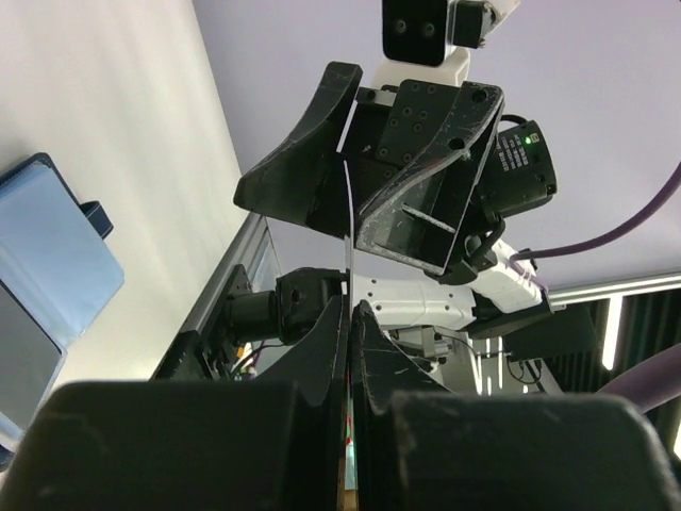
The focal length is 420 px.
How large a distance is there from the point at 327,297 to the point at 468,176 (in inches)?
12.11

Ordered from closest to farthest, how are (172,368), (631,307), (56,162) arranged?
1. (56,162)
2. (172,368)
3. (631,307)

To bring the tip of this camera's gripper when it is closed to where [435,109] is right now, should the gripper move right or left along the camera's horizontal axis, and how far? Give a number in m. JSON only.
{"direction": "right", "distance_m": 0.049}

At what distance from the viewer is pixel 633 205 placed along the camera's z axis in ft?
2.547

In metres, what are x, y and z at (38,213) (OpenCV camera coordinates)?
(-0.181, -0.025, 0.243)

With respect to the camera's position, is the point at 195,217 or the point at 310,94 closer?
the point at 195,217

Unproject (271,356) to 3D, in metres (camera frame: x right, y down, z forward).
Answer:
(-0.122, 0.164, 0.682)

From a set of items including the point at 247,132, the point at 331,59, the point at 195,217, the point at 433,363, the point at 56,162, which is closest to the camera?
the point at 56,162

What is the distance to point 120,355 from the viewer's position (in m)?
0.321

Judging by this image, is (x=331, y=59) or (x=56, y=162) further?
(x=331, y=59)

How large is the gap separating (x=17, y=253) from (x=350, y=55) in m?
0.576

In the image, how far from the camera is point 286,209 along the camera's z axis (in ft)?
0.712

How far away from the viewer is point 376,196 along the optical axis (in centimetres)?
17.0

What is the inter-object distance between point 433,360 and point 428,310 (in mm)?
639

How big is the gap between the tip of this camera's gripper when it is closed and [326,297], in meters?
0.349

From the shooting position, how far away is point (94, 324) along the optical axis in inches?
11.66

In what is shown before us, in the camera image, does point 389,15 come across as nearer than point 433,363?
Yes

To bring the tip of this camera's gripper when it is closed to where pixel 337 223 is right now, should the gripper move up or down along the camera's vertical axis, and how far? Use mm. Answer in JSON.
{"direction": "up", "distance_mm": 39}

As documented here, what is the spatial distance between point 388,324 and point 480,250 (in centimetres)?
21.4

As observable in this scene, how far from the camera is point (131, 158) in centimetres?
37.6

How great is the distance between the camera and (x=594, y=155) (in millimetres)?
733

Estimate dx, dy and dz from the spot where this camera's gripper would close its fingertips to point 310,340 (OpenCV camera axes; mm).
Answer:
(-10, 1, -48)

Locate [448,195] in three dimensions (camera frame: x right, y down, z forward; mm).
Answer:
(54, -32, 218)

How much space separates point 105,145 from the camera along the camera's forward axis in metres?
0.340

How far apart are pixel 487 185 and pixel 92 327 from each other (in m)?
0.299

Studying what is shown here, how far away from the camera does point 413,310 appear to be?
533 mm

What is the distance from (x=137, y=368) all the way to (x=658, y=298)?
353.9 cm
